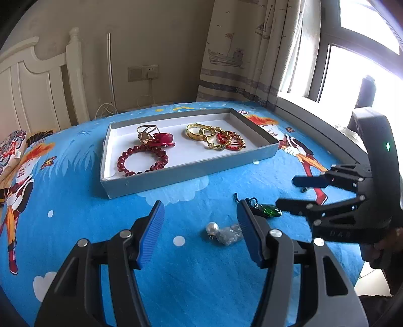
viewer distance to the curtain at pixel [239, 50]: 54.4 centimetres.
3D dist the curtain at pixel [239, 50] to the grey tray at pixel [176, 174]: 66.6 centimetres.
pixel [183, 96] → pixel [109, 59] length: 51.8 centimetres.
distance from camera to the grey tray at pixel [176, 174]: 19.5 centimetres.
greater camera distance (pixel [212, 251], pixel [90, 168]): Pixel [90, 168].
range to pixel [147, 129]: 30.4 centimetres.
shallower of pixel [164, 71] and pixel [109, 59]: Pixel [109, 59].
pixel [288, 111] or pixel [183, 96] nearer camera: Pixel [288, 111].
